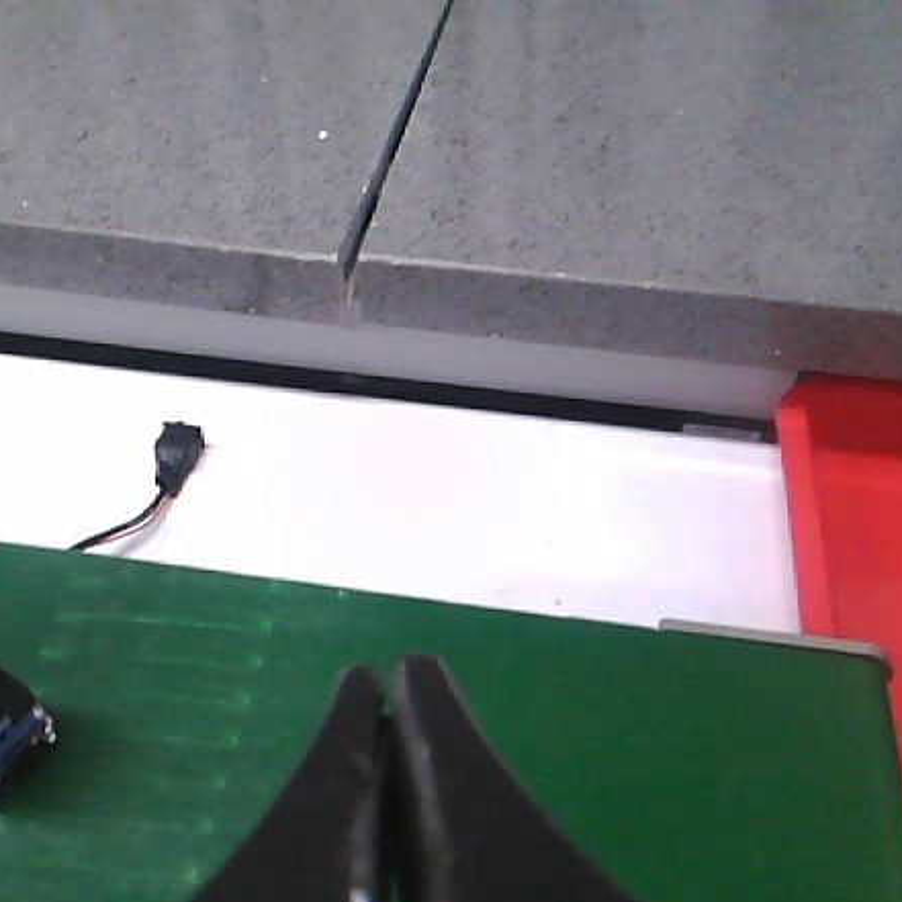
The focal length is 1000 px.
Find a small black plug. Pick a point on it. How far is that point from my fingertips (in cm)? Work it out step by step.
Where the fingertips would meet: pixel (407, 744), depth ≈ 11.7 cm
Small black plug: pixel (181, 444), depth ≈ 50.1 cm
Ahead = object depth - fingertip depth = 50.1 - 11.7 = 38.4 cm
Right of the fingertips ≈ -10.3 cm
Down from the fingertips ≈ -4.3 cm
Total distance = sqrt(ahead^2 + right^2 + down^2) = sqrt(38.4^2 + (-10.3)^2 + (-4.3)^2) = 40.0 cm
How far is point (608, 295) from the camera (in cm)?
45.8
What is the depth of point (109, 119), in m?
0.559
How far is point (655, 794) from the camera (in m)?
0.312
